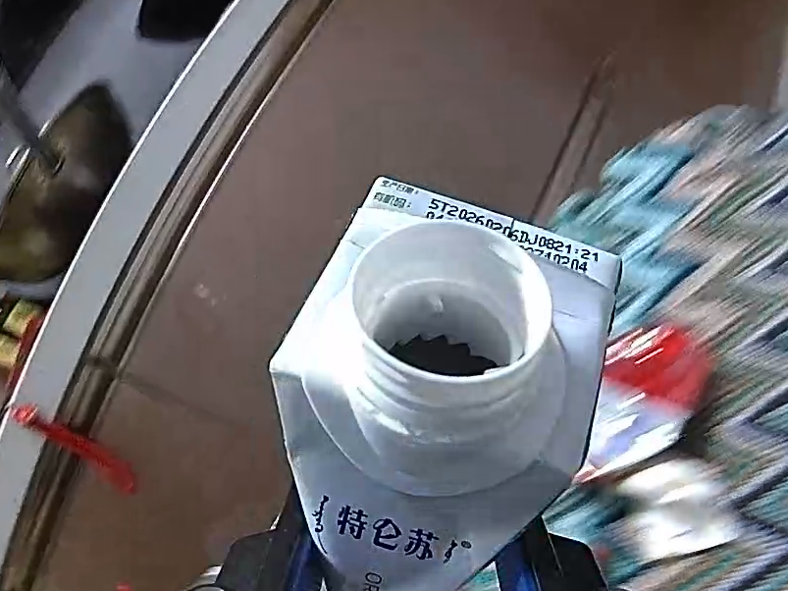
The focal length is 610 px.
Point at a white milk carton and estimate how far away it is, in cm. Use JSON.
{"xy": [446, 391], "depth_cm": 6.7}
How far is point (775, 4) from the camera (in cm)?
83.5
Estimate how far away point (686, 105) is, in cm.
73.9
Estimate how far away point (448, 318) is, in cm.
7.9
